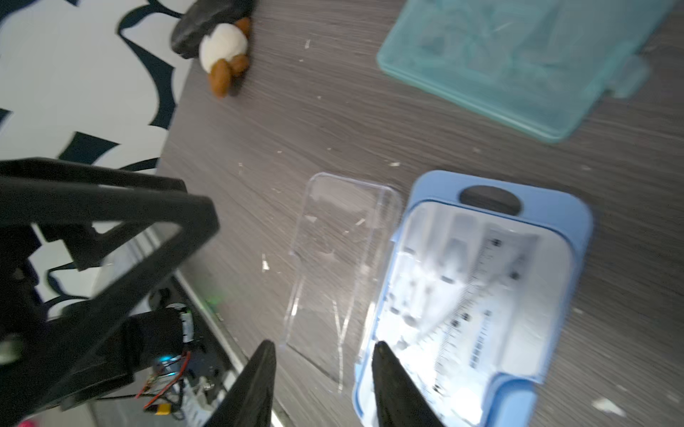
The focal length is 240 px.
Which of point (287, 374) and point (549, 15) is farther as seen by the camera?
point (549, 15)

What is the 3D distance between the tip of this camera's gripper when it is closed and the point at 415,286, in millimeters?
108

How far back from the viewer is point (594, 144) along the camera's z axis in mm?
148

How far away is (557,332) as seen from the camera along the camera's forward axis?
0.450 ft

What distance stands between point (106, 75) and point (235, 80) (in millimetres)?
239

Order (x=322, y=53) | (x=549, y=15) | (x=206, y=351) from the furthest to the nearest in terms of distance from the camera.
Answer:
(x=206, y=351)
(x=322, y=53)
(x=549, y=15)

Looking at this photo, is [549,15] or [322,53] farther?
[322,53]

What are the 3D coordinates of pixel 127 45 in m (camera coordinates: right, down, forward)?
(-0.342, -0.267, 0.403)

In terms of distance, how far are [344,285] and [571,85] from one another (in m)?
0.22

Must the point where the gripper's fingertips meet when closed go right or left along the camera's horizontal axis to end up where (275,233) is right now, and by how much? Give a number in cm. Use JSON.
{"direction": "left", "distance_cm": 6.7}

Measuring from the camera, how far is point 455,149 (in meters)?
0.19

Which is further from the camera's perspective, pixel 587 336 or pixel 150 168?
pixel 150 168

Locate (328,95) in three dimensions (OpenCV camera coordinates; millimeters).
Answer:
(-2, -121, 261)

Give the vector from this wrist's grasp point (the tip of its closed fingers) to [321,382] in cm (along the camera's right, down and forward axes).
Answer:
(-0.9, 10.4, 14.2)

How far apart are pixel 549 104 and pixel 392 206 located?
122 mm

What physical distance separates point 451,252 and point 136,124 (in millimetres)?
567

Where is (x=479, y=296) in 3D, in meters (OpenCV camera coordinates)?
(0.098, 0.050, 0.157)

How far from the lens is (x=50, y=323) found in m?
0.08

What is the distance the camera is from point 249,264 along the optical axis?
0.30 m

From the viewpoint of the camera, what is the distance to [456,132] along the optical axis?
190 mm

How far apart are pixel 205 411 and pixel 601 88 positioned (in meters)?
0.46

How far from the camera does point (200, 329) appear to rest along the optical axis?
1.049 ft

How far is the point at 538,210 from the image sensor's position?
0.14 metres

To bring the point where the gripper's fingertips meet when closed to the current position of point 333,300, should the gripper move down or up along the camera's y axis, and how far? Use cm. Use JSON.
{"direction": "down", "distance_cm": 2.8}

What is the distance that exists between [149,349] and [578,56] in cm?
46.2

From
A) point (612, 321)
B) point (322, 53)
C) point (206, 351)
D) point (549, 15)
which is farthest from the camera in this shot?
point (206, 351)

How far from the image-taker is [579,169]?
151 millimetres
